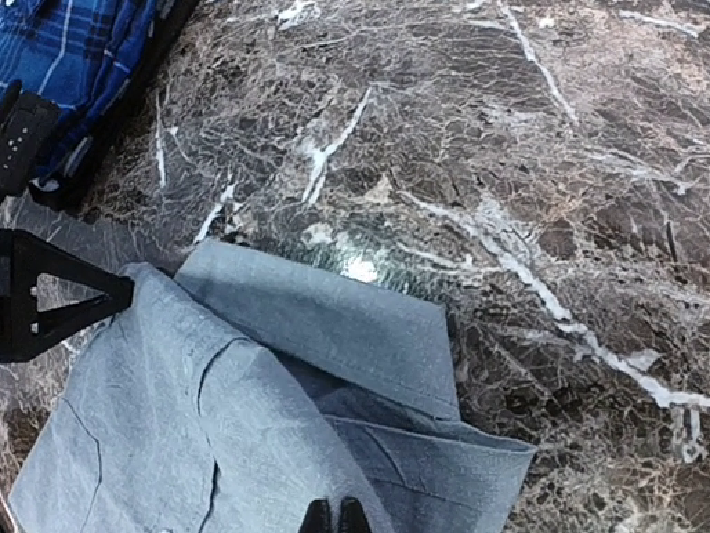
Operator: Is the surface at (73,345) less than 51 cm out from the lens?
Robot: yes
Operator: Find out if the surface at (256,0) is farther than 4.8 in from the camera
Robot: yes
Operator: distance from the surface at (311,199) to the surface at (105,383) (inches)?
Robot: 6.5 in
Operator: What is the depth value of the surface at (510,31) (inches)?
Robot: 8.4 in
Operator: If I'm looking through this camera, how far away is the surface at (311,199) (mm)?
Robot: 235 mm
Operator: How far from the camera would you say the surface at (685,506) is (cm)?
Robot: 13.6 cm
